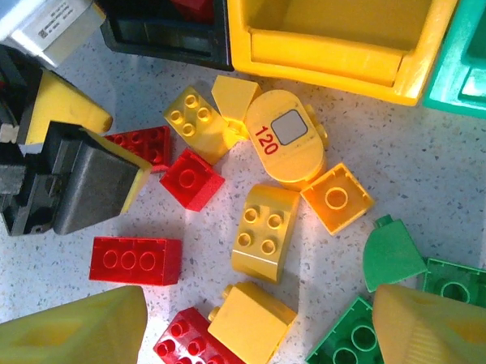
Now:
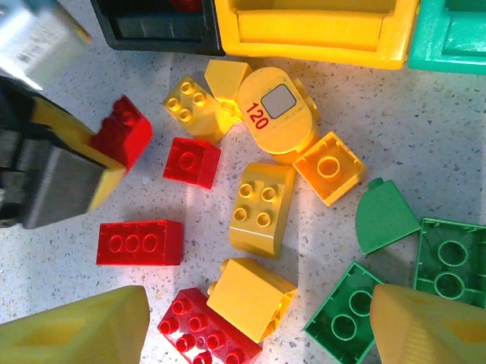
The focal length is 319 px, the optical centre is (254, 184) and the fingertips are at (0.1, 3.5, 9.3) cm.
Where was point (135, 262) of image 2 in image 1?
[131, 280]
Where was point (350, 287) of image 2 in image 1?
[354, 321]
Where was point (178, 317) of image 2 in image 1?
[175, 339]
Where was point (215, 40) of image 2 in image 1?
[224, 56]
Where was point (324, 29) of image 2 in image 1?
[341, 59]
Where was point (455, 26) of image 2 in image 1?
[474, 72]
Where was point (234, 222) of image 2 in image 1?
[237, 246]
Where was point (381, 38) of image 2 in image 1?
[399, 75]
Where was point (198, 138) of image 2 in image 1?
[200, 155]
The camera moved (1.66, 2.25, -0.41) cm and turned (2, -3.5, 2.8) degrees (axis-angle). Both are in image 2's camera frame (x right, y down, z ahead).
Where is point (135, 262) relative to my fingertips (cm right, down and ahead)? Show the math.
Same point in image 1: (131, 280)
Lens distortion: small
With the camera's turn undone = (131, 280) rotated by (-2, 3.5, -2.8) degrees = (157, 296)
Shift in y = 296 − 262 = 34 px
Pixels from centre = 296 − 184 = 112 px
Depth = (focal length × move down − pixels from centre × move ahead) / shift = (319 × 2.25 − 112 × (-0.41)) / 34 = (717.75 − (-45.92)) / 34 = 763.67 / 34 = 22.5 cm
Right of the camera = (x − centre x) × depth / focal length = (135 − 254) × 22.5 / 319 = -8.4 cm
Down from the camera = (y − centre y) × depth / focal length = (262 − 184) × 22.5 / 319 = 5.5 cm
From the fingertips = (right, down, depth) − fingertips = (-8.4, 5.5, 22.5) − (0.1, 3.5, 9.3) = (-8.5, 2.0, 13.2) cm
Between the fingers? no
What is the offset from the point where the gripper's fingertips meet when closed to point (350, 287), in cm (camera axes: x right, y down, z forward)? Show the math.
Same point in image 1: (354, 321)
Lens distortion: small
With the camera's turn undone = (354, 321) rotated by (-2, 3.5, -2.8) degrees = (385, 332)
Shift in y = 332 − 287 = 45 px
Pixels from centre = 332 − 184 = 148 px
Depth = (focal length × move down − pixels from centre × move ahead) / shift = (319 × 2.25 − 148 × (-0.41)) / 45 = (717.75 − (-60.68)) / 45 = 778.43 / 45 = 17.3 cm
Right of the camera = (x − centre x) × depth / focal length = (350 − 254) × 17.3 / 319 = 5.2 cm
Down from the camera = (y − centre y) × depth / focal length = (287 − 184) × 17.3 / 319 = 5.6 cm
From the fingertips = (right, down, depth) − fingertips = (5.2, 5.6, 17.3) − (0.1, 3.5, 9.3) = (5.1, 2.1, 8.0) cm
Between the fingers? no
